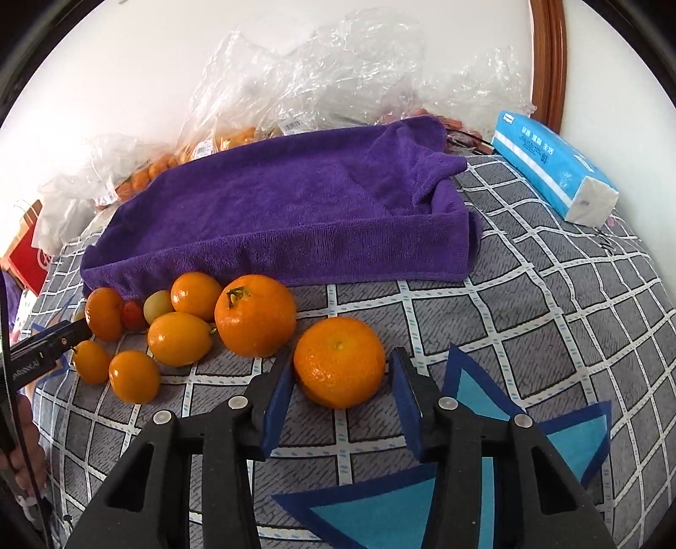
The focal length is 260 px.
**Question:** distance camera the spot at pixel (134, 300)
(in m)
**Answer:** ~0.148 m

**Question:** distance camera the spot at pixel (495, 210)
(in m)
**Answer:** ~0.191 m

**Question:** distance camera the spot at pixel (429, 169)
(in m)
**Answer:** ~0.175 m

**Question:** distance camera the spot at pixel (203, 379)
(in m)
**Answer:** ~0.123 m

**Question:** distance camera the spot at pixel (494, 324)
(in m)
**Answer:** ~0.122 m

**Question:** distance camera the spot at pixel (247, 324)
(in m)
**Answer:** ~0.111 m

